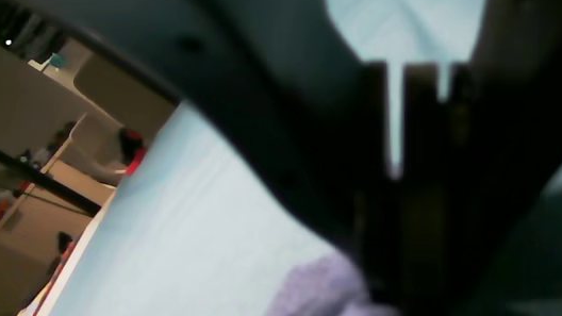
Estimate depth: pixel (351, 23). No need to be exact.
30 cm.
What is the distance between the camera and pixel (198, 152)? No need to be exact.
48 cm.
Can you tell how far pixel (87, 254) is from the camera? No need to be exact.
68 cm.
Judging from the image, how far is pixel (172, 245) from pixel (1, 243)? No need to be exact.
377 cm.
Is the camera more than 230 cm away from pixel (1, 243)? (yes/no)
Yes.
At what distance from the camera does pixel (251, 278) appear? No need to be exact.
20 cm.
